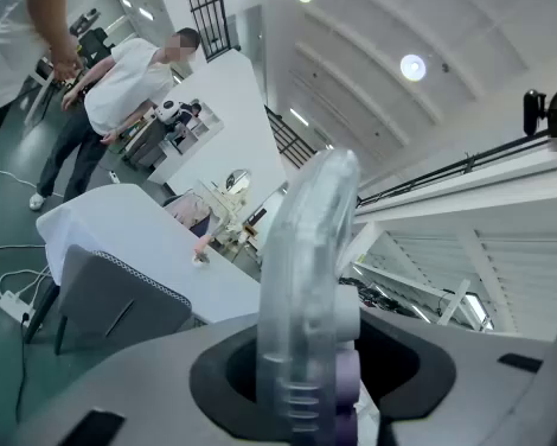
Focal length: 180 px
Pixel [395, 203] and pixel [257, 177]: which is further from the camera?
Pixel [257, 177]
camera to pixel [167, 171] distance pls
11.8 feet
How far is pixel [448, 123] located from pixel [186, 311]?
19.8 feet
